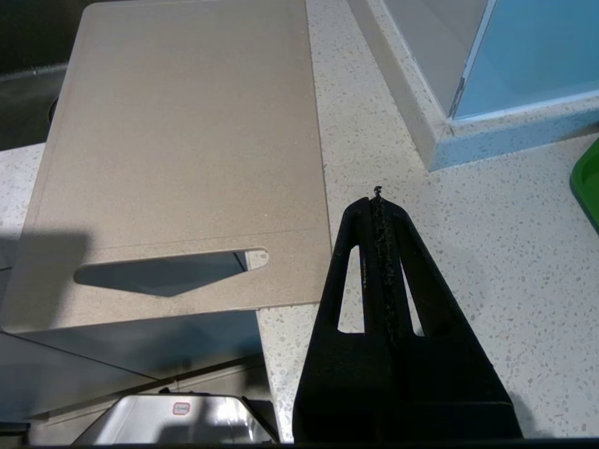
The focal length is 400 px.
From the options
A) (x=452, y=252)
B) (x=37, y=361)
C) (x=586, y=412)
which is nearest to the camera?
(x=586, y=412)

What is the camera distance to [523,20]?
0.800 feet

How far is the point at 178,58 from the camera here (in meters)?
0.45

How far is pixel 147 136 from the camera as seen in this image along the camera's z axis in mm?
398

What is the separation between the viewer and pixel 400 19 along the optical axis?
0.36 m

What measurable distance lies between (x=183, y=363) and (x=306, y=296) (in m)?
0.73

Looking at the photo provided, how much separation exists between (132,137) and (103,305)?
0.17m

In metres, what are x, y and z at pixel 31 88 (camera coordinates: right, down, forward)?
(-0.450, -0.230, 0.719)

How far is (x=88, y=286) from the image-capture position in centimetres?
31.9

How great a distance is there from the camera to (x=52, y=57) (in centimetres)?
73.0

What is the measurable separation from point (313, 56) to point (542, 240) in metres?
0.30

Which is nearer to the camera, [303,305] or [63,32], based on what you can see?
[303,305]

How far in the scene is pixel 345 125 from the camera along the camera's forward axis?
0.39 metres

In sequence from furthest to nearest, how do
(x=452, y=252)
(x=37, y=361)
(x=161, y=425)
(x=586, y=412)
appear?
1. (x=161, y=425)
2. (x=37, y=361)
3. (x=452, y=252)
4. (x=586, y=412)

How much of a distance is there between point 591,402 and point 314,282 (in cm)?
19.8

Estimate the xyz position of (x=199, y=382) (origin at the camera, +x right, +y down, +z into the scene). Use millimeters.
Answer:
(-267, 425, 1105)

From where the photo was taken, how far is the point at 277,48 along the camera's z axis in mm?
445

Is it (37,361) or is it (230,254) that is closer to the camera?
(230,254)

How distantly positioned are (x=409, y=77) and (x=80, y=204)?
312 millimetres

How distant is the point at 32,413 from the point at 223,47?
985 millimetres

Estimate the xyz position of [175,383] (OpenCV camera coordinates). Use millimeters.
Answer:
(-327, 419, 1090)

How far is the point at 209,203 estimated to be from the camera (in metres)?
0.35
